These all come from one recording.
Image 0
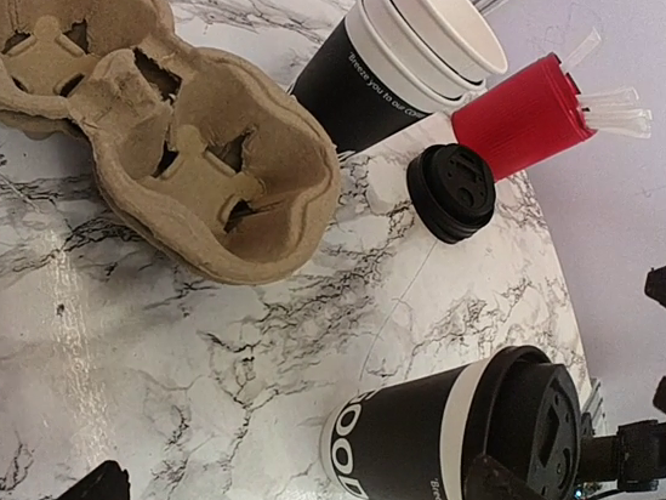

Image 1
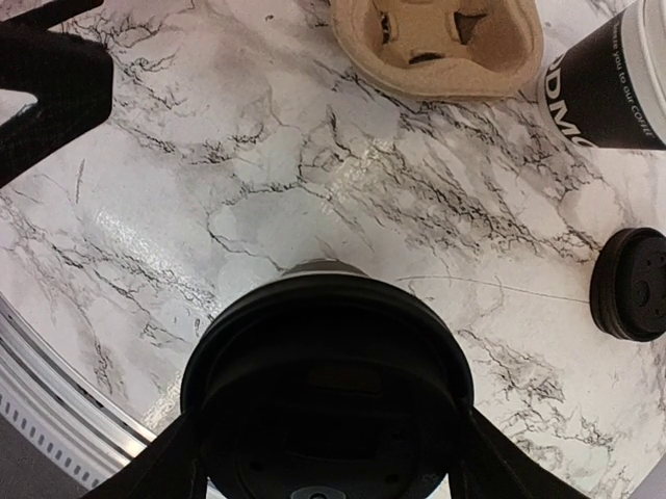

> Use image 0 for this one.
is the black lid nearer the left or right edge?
Right.
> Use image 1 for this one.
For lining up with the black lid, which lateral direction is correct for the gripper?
Right.
